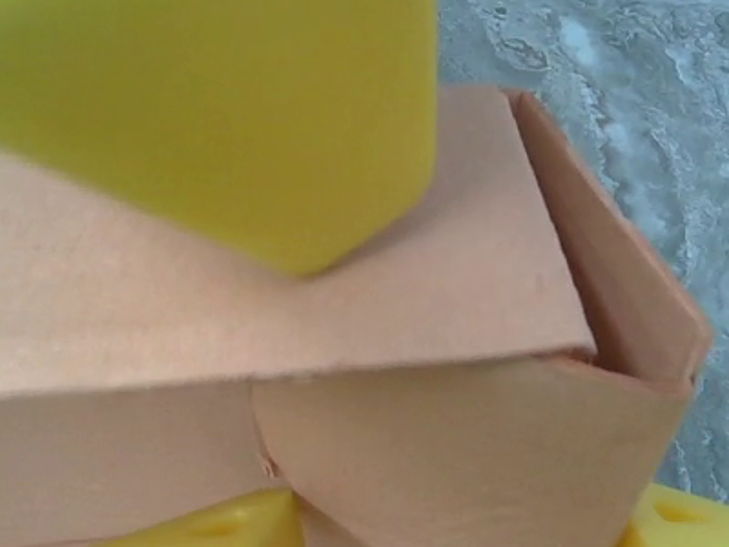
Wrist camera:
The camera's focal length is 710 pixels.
1. The spot at (157,254) and the spot at (642,460): distance? [cm] Roughly is fine. Return JSON.
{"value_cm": 5}
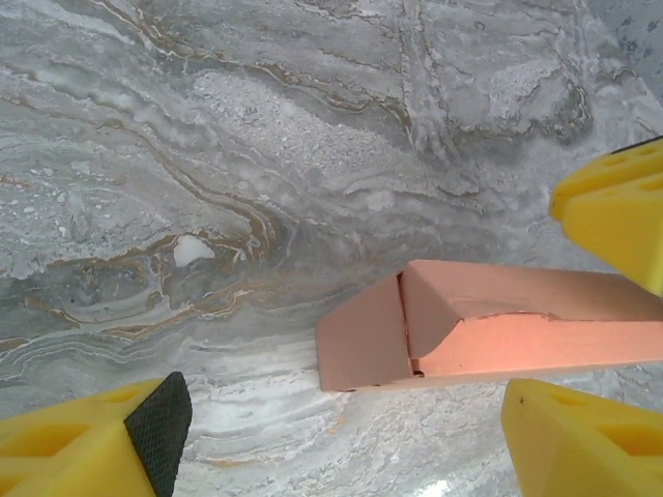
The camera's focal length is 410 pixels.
2. The spot at (520,122) and the spot at (3,368): distance? [cm] Roughly is fine. Return JSON.
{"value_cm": 42}
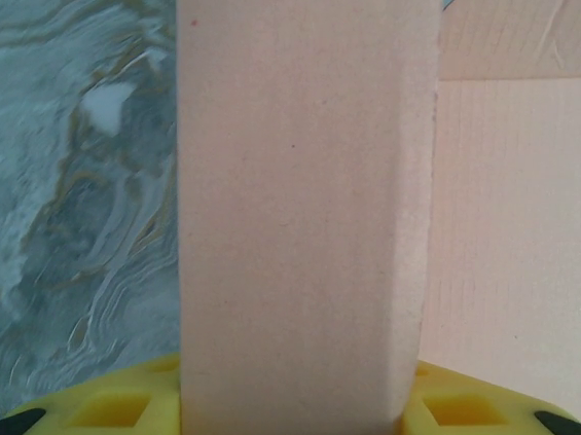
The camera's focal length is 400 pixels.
3. The spot at (48,23) and the spot at (49,411): distance? [cm] Roughly is fine. Return JSON.
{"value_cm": 15}
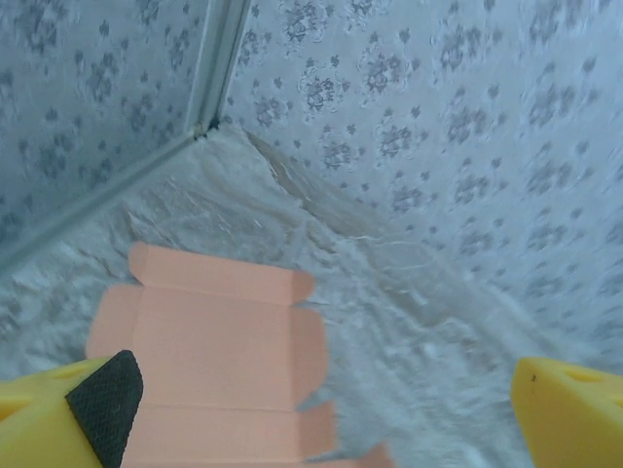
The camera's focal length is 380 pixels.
4. The spot at (361,261) and the spot at (301,81): distance? [cm] Roughly is fine. Return JSON.
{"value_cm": 25}
